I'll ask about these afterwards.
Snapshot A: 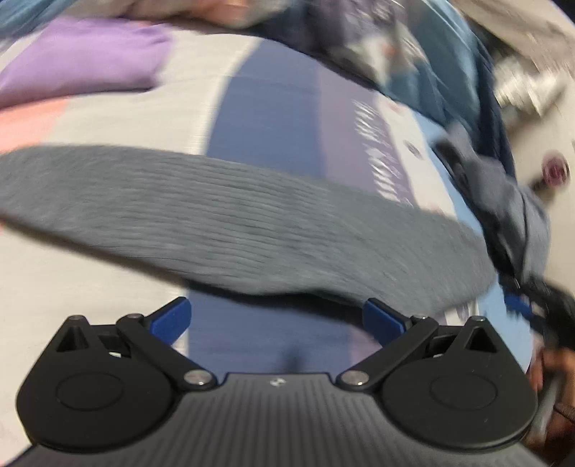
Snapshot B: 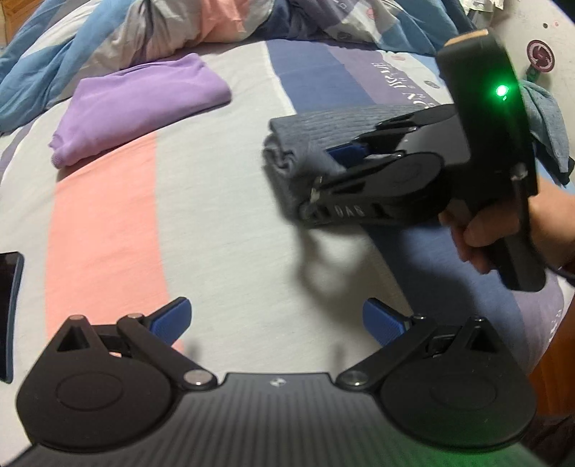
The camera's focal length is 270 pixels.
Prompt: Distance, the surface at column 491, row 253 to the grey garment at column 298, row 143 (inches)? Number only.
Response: 8

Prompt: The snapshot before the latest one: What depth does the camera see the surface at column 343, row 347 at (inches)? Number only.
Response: 8

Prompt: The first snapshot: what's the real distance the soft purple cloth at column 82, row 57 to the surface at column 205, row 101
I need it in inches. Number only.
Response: 7

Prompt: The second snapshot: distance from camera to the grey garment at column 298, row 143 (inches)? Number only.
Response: 9

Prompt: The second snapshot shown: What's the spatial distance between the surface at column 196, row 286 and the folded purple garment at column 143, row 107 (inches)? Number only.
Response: 10

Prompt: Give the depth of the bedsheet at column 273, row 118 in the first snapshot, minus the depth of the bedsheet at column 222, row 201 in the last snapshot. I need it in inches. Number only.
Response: 2

